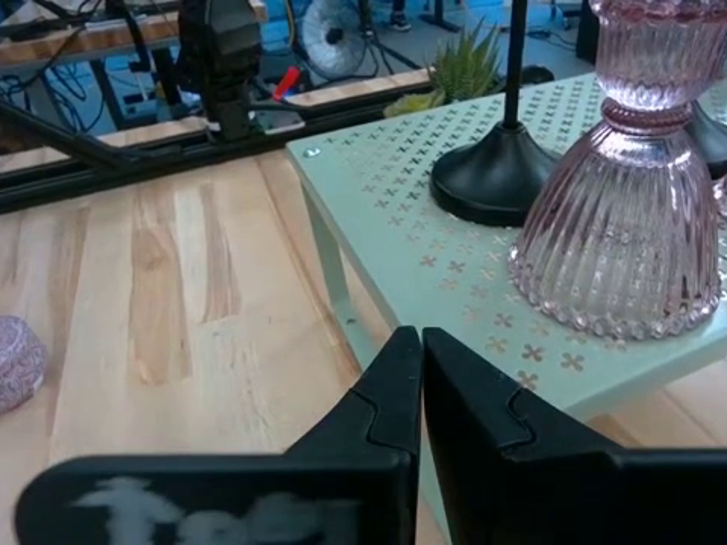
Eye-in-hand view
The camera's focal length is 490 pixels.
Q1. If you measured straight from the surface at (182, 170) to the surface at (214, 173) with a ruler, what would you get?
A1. around 1.7 inches

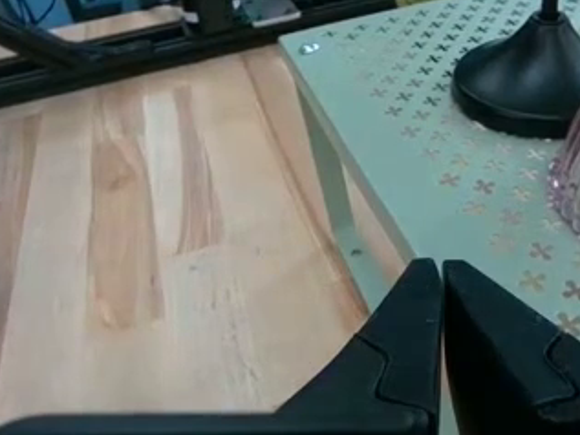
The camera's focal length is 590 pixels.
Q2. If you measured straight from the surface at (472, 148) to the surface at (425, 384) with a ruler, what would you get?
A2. around 5.8 inches

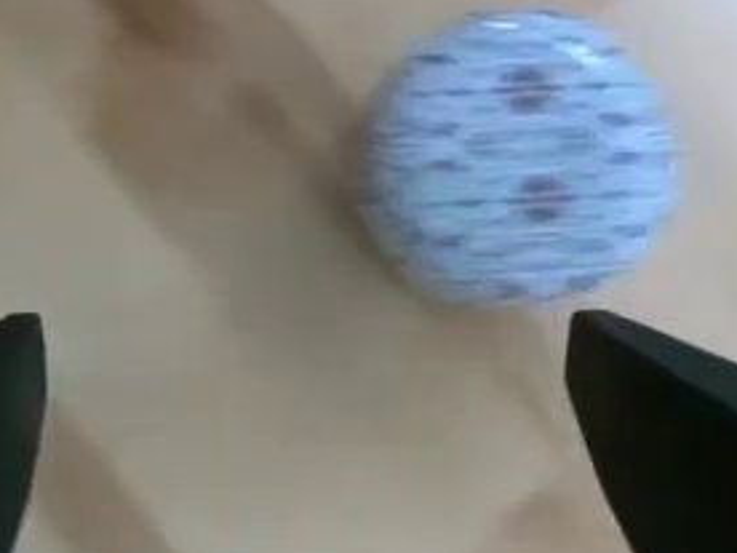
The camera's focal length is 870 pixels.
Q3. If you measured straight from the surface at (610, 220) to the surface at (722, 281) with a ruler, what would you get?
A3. around 2.4 inches

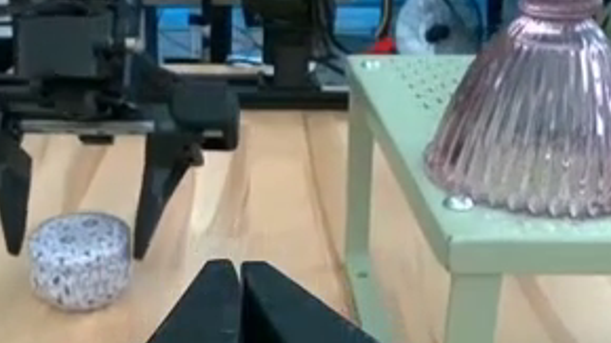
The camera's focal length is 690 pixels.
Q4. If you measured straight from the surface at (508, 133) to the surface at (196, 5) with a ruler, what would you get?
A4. around 63.4 inches

